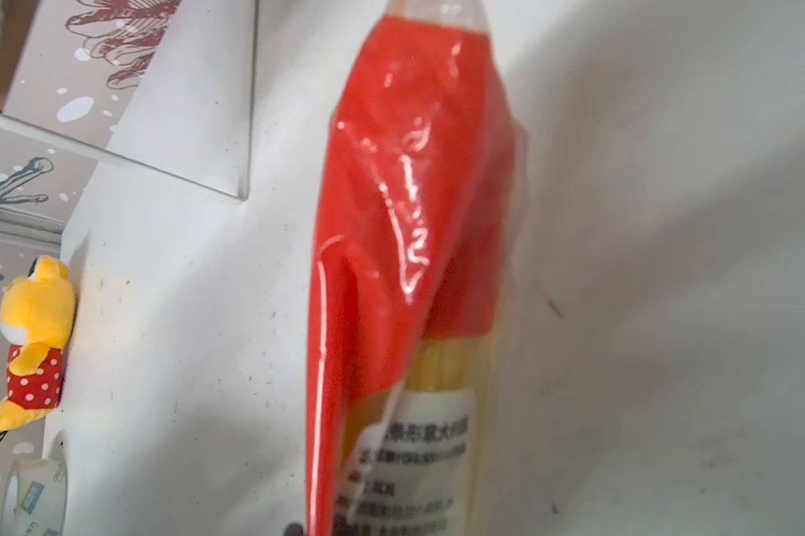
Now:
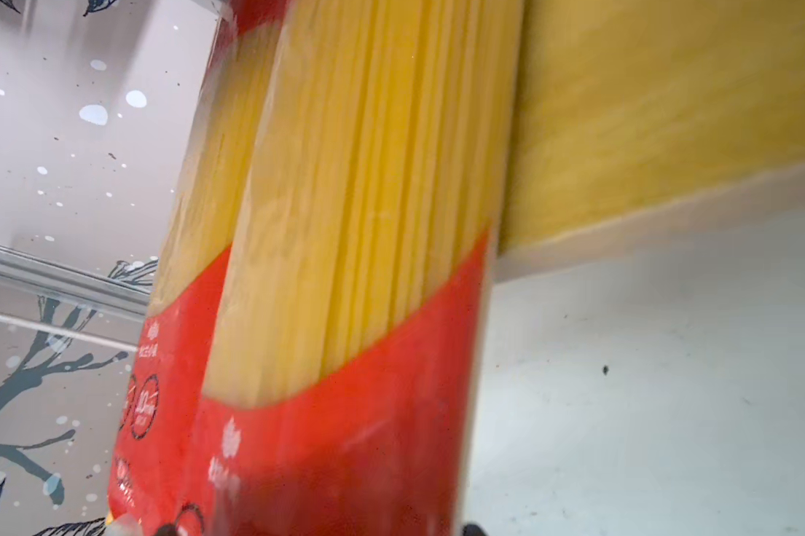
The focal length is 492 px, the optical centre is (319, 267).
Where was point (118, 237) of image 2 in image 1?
out of view
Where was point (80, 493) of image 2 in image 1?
out of view
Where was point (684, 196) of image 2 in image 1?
out of view
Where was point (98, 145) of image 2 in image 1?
out of view
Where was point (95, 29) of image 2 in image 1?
out of view
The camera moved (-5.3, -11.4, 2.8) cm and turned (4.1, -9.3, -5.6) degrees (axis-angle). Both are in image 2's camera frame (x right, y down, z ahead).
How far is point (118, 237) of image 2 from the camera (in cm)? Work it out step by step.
In image 1: out of view, so can't triangulate
Estimated depth ≈ 77.1 cm
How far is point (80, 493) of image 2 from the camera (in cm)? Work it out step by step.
In image 1: out of view, so can't triangulate
Estimated depth ≈ 73.7 cm
